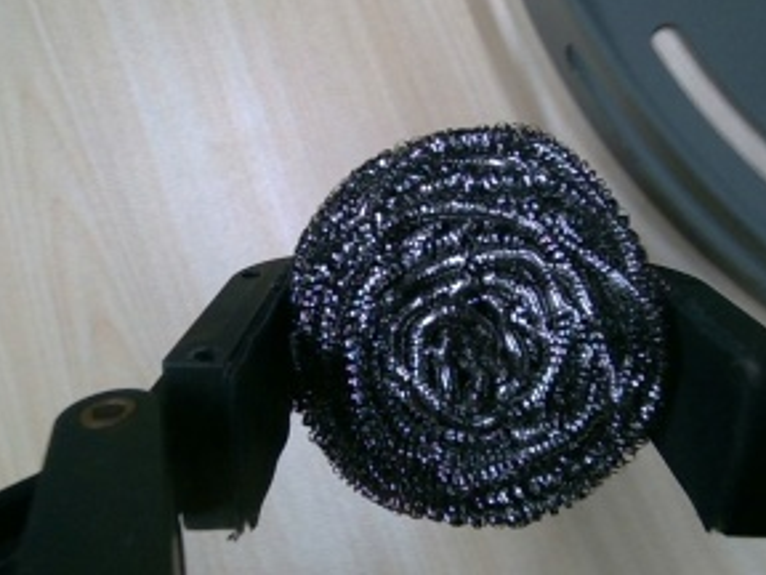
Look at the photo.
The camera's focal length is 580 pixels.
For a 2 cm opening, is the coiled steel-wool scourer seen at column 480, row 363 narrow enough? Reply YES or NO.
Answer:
NO.
